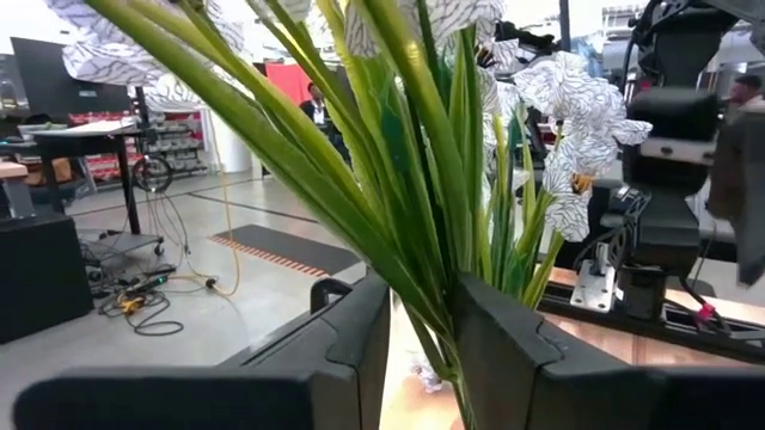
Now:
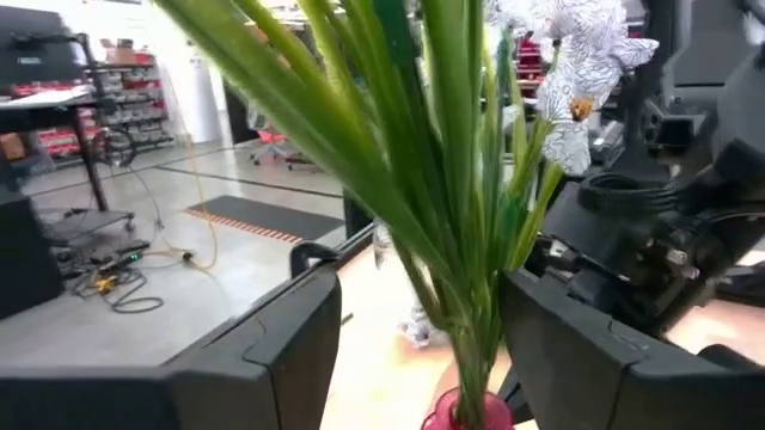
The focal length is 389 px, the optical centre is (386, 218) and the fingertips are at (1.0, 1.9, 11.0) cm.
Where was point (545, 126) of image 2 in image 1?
[547, 197]
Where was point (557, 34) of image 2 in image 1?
[559, 115]
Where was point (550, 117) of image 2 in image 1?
[551, 191]
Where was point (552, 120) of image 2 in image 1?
[553, 193]
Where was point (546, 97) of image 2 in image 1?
[548, 173]
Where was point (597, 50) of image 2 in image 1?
[596, 130]
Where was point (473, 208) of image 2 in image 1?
[478, 266]
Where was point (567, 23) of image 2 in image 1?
[568, 107]
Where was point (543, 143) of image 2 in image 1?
[545, 213]
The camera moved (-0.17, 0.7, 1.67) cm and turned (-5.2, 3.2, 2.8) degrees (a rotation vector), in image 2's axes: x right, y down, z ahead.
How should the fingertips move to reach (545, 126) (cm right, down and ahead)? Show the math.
Same point in image 1: (547, 197)
Lens distortion: small
Corrected for the turn = (547, 197) rotated by (5.2, -3.2, -2.8) degrees = (521, 155)
Shift in y = 155 − 126 = 29 px
Pixels from centre = 155 − 218 = -63 px
Depth = (focal length × move down − pixels from centre × move ahead) ÷ shift = (389 × 0.7 − (-63) × 1.67) ÷ 29 = (272.3 − (-105.21)) ÷ 29 = 377.51 ÷ 29 = 13.0 cm
Right of the camera = (x − centre x) × depth ÷ focal length = (545 − 386) × 13.0 ÷ 389 = 5.3 cm
Down from the camera = (y − centre y) × depth ÷ focal length = (126 − 218) × 13.0 ÷ 389 = -3.1 cm
Offset = (right, down, depth) − fingertips = (5.3, -3.1, 13.0) − (1.0, 1.9, 11.0) = (4.3, -5.0, 2.0) cm
Between the fingers? no
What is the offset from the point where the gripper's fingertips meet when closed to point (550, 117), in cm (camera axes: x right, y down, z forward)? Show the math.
Same point in image 1: (551, 191)
Lens distortion: small
Corrected for the turn = (551, 191) rotated by (5.2, -3.2, -2.8) degrees = (525, 149)
Shift in y = 149 − 117 = 32 px
Pixels from centre = 149 − 218 = -69 px
Depth = (focal length × move down − pixels from centre × move ahead) ÷ shift = (389 × 0.7 − (-69) × 1.67) ÷ 32 = (272.3 − (-115.23)) ÷ 32 = 387.53 ÷ 32 = 12.1 cm
Right of the camera = (x − centre x) × depth ÷ focal length = (550 − 386) × 12.1 ÷ 389 = 5.1 cm
Down from the camera = (y − centre y) × depth ÷ focal length = (117 − 218) × 12.1 ÷ 389 = -3.1 cm
Offset = (right, down, depth) − fingertips = (5.1, -3.1, 12.1) − (1.0, 1.9, 11.0) = (4.1, -5.0, 1.1) cm
Between the fingers? no
